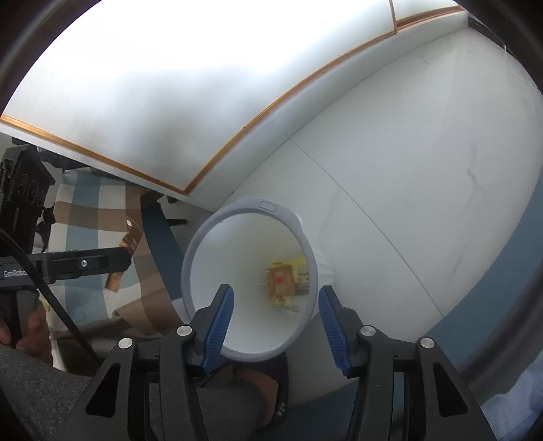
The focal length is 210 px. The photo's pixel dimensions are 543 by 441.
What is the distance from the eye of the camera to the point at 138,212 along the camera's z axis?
0.364 meters

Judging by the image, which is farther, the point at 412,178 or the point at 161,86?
the point at 412,178

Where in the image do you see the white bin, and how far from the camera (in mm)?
[204, 251], 297 mm

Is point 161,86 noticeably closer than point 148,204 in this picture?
Yes

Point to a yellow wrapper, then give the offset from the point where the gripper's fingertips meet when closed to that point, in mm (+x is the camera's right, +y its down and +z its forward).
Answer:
(300, 268), offset (46, 27, 273)

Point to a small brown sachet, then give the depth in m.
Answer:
(280, 281), 0.421 m

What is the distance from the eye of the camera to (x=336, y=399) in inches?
11.42

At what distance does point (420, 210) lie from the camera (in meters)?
0.348

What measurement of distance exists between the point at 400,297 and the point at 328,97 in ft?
1.658

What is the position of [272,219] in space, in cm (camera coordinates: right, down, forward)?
(-0.6, -2.3, 29.2)

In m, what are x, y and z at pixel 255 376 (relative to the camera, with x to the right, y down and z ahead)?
(-0.041, 0.268, 0.332)

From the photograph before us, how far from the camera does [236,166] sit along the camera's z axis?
48.9 cm

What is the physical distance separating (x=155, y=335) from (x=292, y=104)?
0.509 m

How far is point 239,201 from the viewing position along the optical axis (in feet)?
0.848

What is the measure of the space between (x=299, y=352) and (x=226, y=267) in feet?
0.803

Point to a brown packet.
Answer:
(131, 239)

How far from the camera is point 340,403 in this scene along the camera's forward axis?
0.873 ft

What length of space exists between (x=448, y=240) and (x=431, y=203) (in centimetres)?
8.4

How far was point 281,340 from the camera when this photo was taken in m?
0.222

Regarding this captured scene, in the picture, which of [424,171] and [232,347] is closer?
[232,347]

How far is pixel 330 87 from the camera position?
419mm
